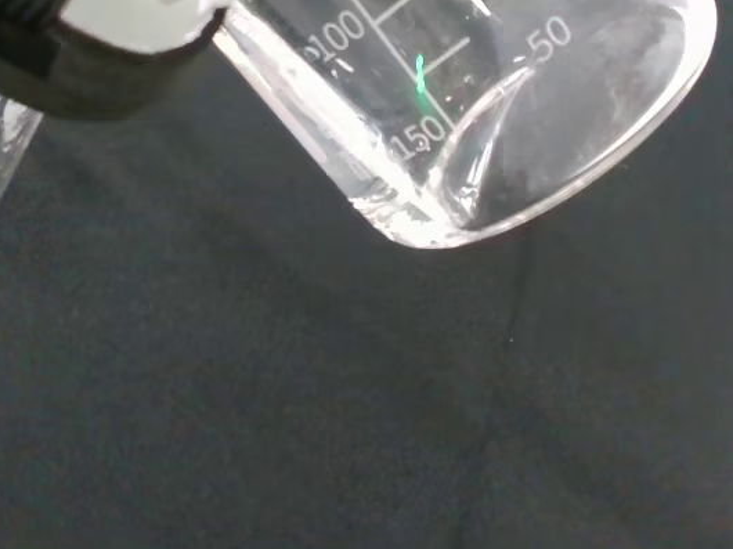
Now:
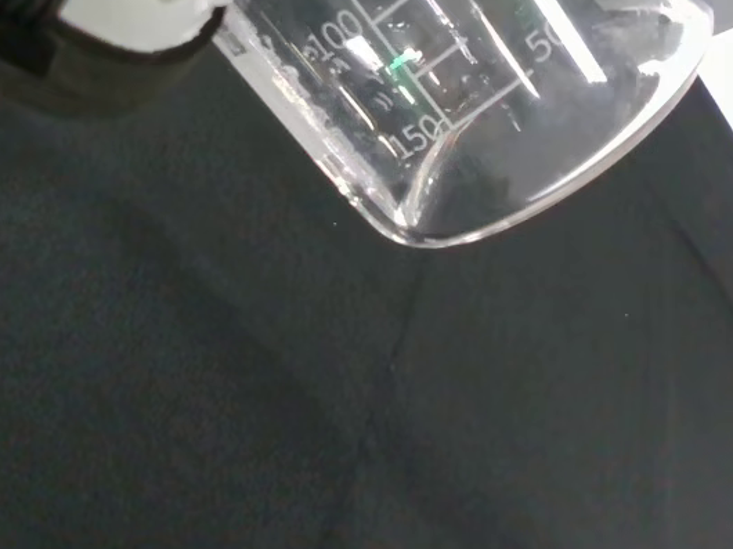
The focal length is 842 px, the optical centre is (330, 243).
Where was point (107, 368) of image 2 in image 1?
[210, 366]
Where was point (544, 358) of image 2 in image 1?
[684, 318]
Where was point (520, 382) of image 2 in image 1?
[661, 344]
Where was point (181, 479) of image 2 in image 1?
[301, 467]
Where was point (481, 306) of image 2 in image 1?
[603, 271]
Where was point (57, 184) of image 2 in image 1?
[140, 199]
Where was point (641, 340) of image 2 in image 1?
out of view
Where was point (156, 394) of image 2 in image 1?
[264, 387]
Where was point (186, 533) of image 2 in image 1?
[313, 520]
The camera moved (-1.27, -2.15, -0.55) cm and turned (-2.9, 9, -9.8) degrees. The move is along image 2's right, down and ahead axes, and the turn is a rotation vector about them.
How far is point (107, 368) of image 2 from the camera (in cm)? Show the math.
In image 1: (210, 366)
Lens distortion: small
Corrected for the turn = (210, 366) rotated by (2.9, -9, 9.8) degrees = (56, 292)
Parallax in y = 292 - 368 = -76 px
Pixels from centre = 292 - 243 = 49 px
Depth = (focal length · move down - pixels from centre · move ahead) / parallax = (842 · (-2.15) - 49 · (-0.55)) / (-76) = (-1810.3 - (-26.95)) / (-76) = -1783.35 / (-76) = 23.5 cm
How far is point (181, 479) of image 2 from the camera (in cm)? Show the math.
In image 1: (301, 467)
Lens distortion: small
Corrected for the turn = (301, 467) rotated by (2.9, -9, 9.8) degrees = (134, 407)
Parallax in y = 407 - 479 = -72 px
Pixels from centre = 407 - 243 = 164 px
Depth = (focal length · move down - pixels from centre · move ahead) / parallax = (842 · (-2.15) - 164 · (-0.55)) / (-72) = (-1810.3 - (-90.2)) / (-72) = -1720.1 / (-72) = 23.9 cm
